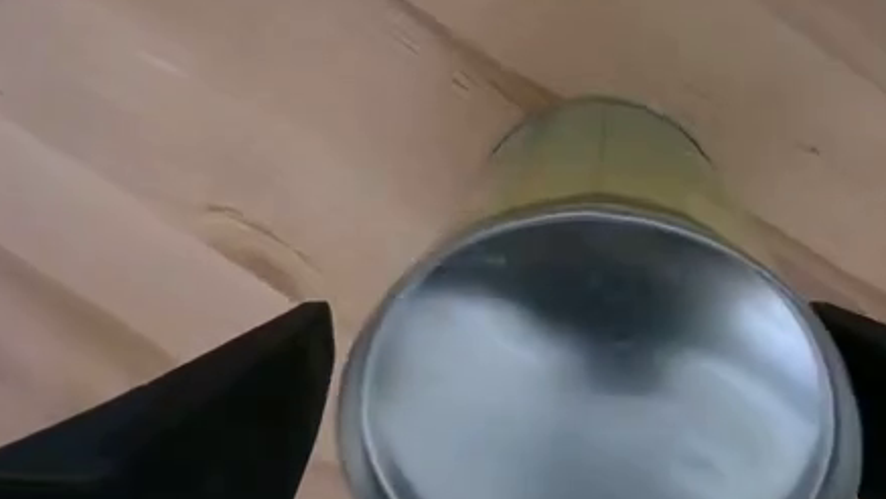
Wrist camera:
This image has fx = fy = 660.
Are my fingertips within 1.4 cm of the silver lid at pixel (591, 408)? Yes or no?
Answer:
no
